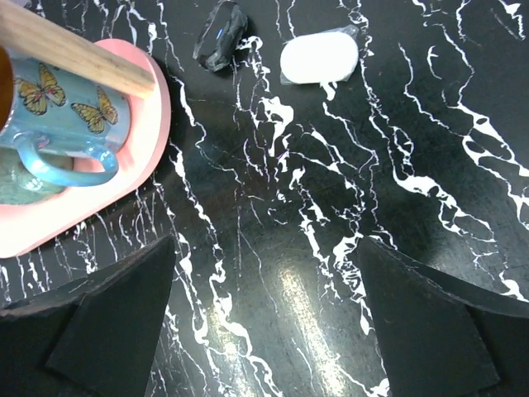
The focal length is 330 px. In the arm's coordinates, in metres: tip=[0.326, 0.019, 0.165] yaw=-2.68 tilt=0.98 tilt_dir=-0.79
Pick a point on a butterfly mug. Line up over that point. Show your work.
Butterfly mug: pixel (63, 112)
Going straight down, the gripper lands at: (340, 229)
Gap right in the image ~ -0.214 m
Gap up in the image ~ 0.103 m
Image right, in the arm's axes = (cos(yaw), sin(yaw)) = (cos(-2.68), sin(-2.68)) = (-0.895, -0.445)
Image up, in the arm's axes = (-sin(yaw), cos(yaw)) = (0.445, -0.895)
Move = gap right * image right + gap up * image up = -0.214 * (-0.895, -0.445) + 0.103 * (0.445, -0.895) = (0.237, 0.003) m
Target = tip + move = (0.326, 0.019) + (0.237, 0.003) = (0.563, 0.022) m
Distance to move = sqrt(0.237**2 + 0.003**2) = 0.237 m
Lined up to begin with (within 0.02 m)? 0.237 >= 0.02, so no
